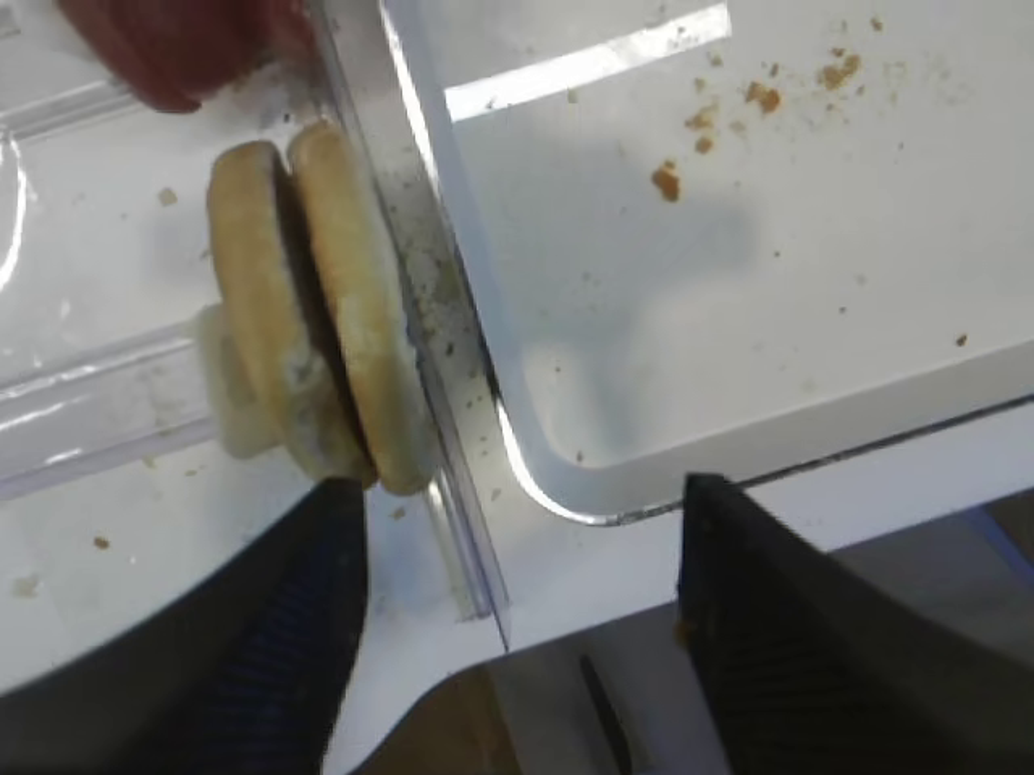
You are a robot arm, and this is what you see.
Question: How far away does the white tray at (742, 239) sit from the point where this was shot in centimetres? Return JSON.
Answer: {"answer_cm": 24.9}

